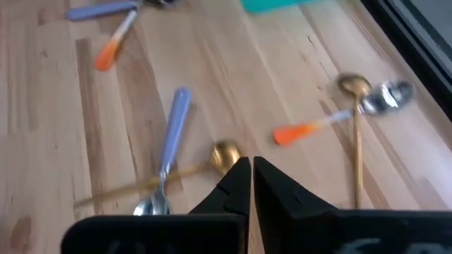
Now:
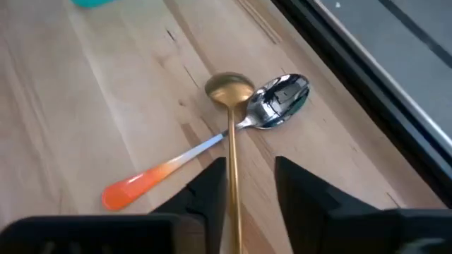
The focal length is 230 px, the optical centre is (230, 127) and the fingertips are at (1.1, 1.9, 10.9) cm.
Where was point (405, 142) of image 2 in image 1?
out of view
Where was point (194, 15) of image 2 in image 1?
[326, 29]
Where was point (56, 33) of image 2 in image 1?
[231, 27]
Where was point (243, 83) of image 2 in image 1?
[363, 81]
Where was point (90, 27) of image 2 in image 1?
[256, 27]
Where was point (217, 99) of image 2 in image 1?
[347, 89]
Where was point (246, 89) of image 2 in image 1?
[365, 85]
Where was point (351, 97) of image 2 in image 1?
[436, 103]
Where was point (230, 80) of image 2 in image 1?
[355, 78]
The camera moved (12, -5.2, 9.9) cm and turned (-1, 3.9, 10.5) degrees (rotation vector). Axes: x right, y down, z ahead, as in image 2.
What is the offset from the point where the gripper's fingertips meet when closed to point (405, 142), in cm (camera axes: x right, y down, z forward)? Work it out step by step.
Same point in image 1: out of view, so can't triangulate
Depth: about 17.6 cm
Right of the camera: about 13.6 cm
Down from the camera: about 1.2 cm
From the fingertips = (right, down, depth) - fingertips = (13.6, 1.2, 17.6) - (1.1, 1.9, 10.9) = (12.5, -0.7, 6.7) cm
Would closing now pinch that exact spot? no
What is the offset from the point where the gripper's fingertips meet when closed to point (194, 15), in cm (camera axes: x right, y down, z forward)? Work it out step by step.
Same point in image 1: (326, 29)
Lens distortion: small
With the camera's turn undone = (326, 29) rotated by (1, -3.9, -10.5) degrees = (290, 12)
Disparity in x = 290 - 194 = 96 px
Pixels from centre = 290 - 230 = 60 px
Depth = (focal length * move right - pixels from centre * move ahead) / disparity = (230 * 12 - 60 * 9.9) / 96 = (2760 - 594) / 96 = 2166 / 96 = 22.6 cm
Right of the camera = (x - centre x) * depth / focal length = (194 - 230) * 22.6 / 230 = -3.5 cm
Down from the camera = (y - centre y) * depth / focal length = (15 - 127) * 22.6 / 230 = -11.0 cm
From the fingertips = (right, down, depth) - fingertips = (-3.5, -11.0, 22.6) - (1.1, 1.9, 10.9) = (-4.6, -12.9, 11.7) cm
Would closing now pinch that exact spot? no
